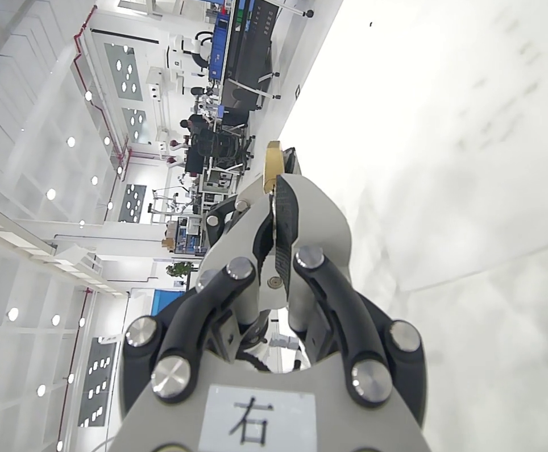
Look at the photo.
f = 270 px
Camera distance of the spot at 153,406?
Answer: 5.6 cm
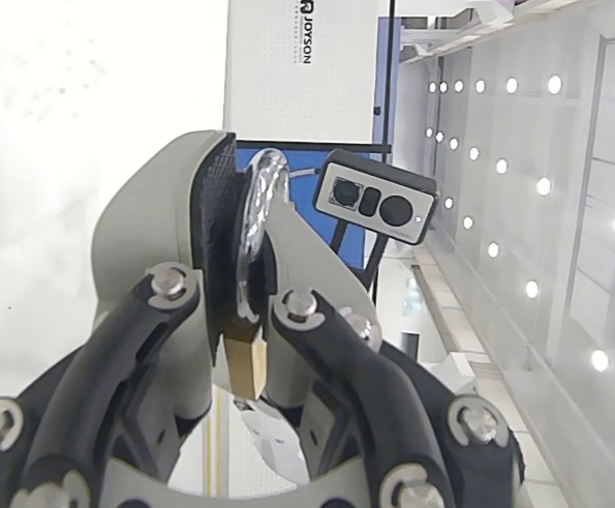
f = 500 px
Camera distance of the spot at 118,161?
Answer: 37.6 cm
